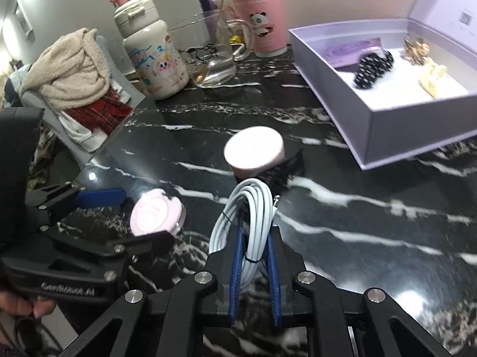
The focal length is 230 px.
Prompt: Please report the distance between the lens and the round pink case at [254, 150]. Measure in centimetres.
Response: 18.6 cm.

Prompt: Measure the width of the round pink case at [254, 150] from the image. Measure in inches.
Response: 2.0 in.

